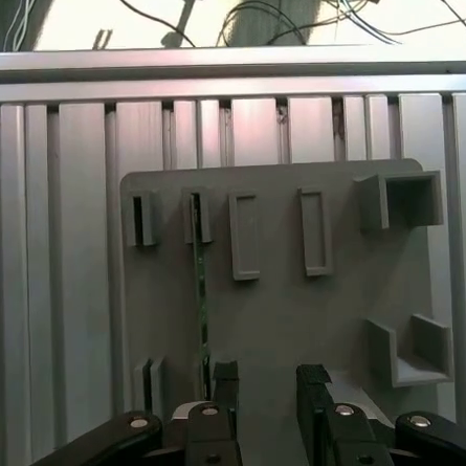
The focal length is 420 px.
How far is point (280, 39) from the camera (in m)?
1.14
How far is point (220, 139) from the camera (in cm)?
29.0
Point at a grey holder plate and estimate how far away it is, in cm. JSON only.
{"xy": [318, 257], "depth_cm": 27.1}
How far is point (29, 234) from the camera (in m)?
0.28
